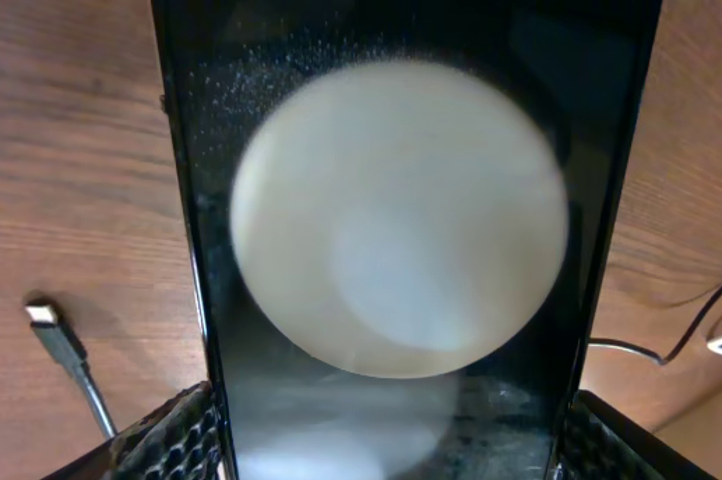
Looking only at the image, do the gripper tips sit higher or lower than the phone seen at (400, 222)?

Lower

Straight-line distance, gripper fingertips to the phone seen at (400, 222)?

Around 0.043 m

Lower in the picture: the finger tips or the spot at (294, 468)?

The spot at (294, 468)

